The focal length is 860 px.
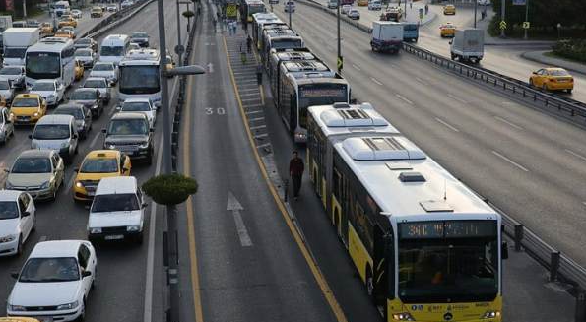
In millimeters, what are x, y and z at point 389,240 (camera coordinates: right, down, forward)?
(1881, 1555, 16753)

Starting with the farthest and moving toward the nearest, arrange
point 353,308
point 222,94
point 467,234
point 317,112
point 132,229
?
1. point 222,94
2. point 317,112
3. point 132,229
4. point 353,308
5. point 467,234

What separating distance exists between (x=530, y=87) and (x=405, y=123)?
516 inches

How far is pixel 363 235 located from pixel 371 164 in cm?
245

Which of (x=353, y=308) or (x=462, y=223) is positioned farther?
(x=353, y=308)

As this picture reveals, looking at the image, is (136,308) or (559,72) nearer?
(136,308)

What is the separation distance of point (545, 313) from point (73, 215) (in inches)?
622

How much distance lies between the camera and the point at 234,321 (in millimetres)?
19047

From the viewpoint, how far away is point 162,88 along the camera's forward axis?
19.8m

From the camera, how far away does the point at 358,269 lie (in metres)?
20.8

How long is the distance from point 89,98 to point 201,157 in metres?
11.6

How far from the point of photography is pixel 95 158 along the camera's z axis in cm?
3052

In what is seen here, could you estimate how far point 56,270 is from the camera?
19534mm

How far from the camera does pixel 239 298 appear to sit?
67.2 ft

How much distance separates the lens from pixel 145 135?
35.2 meters

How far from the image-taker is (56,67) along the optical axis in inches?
2028

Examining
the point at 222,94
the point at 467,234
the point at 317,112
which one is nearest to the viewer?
the point at 467,234

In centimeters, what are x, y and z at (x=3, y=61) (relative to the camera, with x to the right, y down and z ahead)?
(-2109, -724, 6253)

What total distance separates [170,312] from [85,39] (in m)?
60.5

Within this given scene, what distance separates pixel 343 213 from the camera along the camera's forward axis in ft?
76.7

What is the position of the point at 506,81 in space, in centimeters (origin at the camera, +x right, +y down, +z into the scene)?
(1375, -513, 5538)

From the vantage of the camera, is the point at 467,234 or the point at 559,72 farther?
the point at 559,72

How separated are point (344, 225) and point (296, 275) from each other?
6.84 feet
